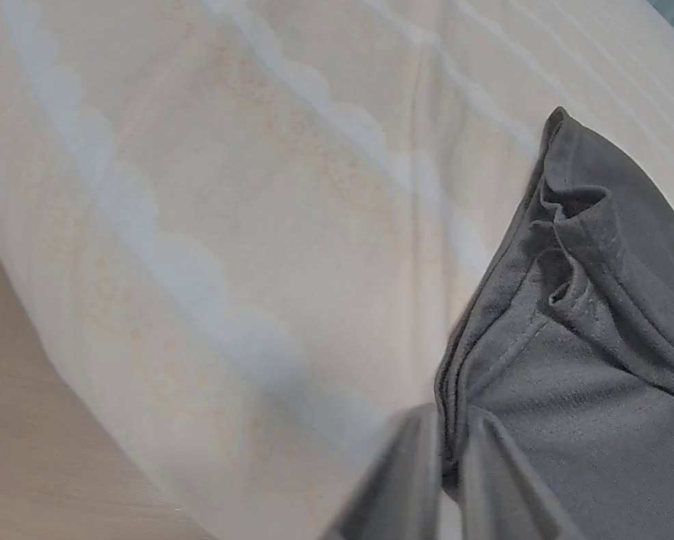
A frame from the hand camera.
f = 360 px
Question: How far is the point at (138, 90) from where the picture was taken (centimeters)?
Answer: 10.9

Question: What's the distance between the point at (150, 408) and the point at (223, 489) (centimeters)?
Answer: 2.6

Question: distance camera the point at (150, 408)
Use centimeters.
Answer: 8.7

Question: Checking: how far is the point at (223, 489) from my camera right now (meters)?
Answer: 0.084

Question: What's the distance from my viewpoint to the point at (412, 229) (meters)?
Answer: 0.115

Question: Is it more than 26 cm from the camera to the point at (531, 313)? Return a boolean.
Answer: False

